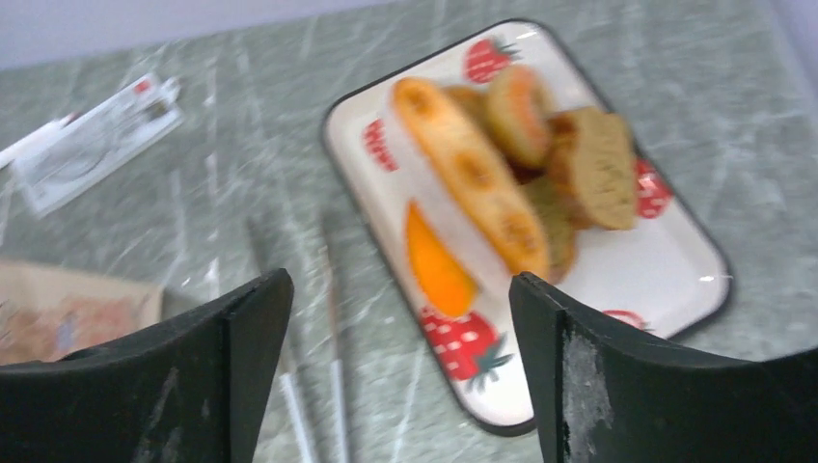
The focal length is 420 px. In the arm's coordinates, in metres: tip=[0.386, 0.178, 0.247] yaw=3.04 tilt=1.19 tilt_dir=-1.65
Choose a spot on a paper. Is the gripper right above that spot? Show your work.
Paper: pixel (69, 309)
Where the gripper would land: (427, 331)
Error right in the image ≈ -0.250 m
Error up in the image ≈ 0.009 m
Image right, in the arm's axes = (cos(yaw), sin(yaw)) = (cos(3.04), sin(3.04)) = (-0.995, 0.101)
Image up, in the arm's axes = (-sin(yaw), cos(yaw)) = (-0.101, -0.995)
Move = error right · image right + error up · image up = -0.250 · (-0.995, 0.101) + 0.009 · (-0.101, -0.995) = (0.248, -0.034) m
Goal = tip + move = (0.386, 0.178) + (0.248, -0.034) = (0.634, 0.144) m
Length of the move = √(0.248² + (-0.034)²) = 0.250 m
Lined up (within 0.02 m)? 0.250 ≥ 0.02, so no
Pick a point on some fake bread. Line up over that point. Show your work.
Fake bread: pixel (464, 158)
Where the gripper would land: (427, 331)
Error right in the image ≈ 0.033 m
Error up in the image ≈ 0.123 m
Image right, in the arm's axes = (cos(yaw), sin(yaw)) = (cos(3.04), sin(3.04)) = (-0.995, 0.101)
Image up, in the arm's axes = (-sin(yaw), cos(yaw)) = (-0.101, -0.995)
Move = error right · image right + error up · image up = 0.033 · (-0.995, 0.101) + 0.123 · (-0.101, -0.995) = (-0.045, -0.119) m
Goal = tip + move = (0.386, 0.178) + (-0.045, -0.119) = (0.341, 0.059) m
Length of the move = √((-0.045)² + (-0.119)²) = 0.127 m
Already lined up (within 0.02 m)? 0.127 ≥ 0.02, so no
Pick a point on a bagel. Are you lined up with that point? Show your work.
Bagel: pixel (521, 105)
Where the gripper would land: (427, 331)
Error right in the image ≈ 0.085 m
Error up in the image ≈ 0.186 m
Image right, in the arm's axes = (cos(yaw), sin(yaw)) = (cos(3.04), sin(3.04)) = (-0.995, 0.101)
Image up, in the arm's axes = (-sin(yaw), cos(yaw)) = (-0.101, -0.995)
Move = error right · image right + error up · image up = 0.085 · (-0.995, 0.101) + 0.186 · (-0.101, -0.995) = (-0.103, -0.176) m
Goal = tip + move = (0.386, 0.178) + (-0.103, -0.176) = (0.283, 0.002) m
Length of the move = √((-0.103)² + (-0.176)²) = 0.204 m
Lined up (within 0.02 m)? 0.204 ≥ 0.02, so no
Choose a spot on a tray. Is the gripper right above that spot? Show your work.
Tray: pixel (648, 275)
Where the gripper would land: (427, 331)
Error right in the image ≈ 0.199 m
Error up in the image ≈ 0.049 m
Image right, in the arm's axes = (cos(yaw), sin(yaw)) = (cos(3.04), sin(3.04)) = (-0.995, 0.101)
Image up, in the arm's axes = (-sin(yaw), cos(yaw)) = (-0.101, -0.995)
Move = error right · image right + error up · image up = 0.199 · (-0.995, 0.101) + 0.049 · (-0.101, -0.995) = (-0.203, -0.029) m
Goal = tip + move = (0.386, 0.178) + (-0.203, -0.029) = (0.183, 0.149) m
Length of the move = √((-0.203)² + (-0.029)²) = 0.205 m
Lined up (within 0.02 m)? 0.205 ≥ 0.02, so no
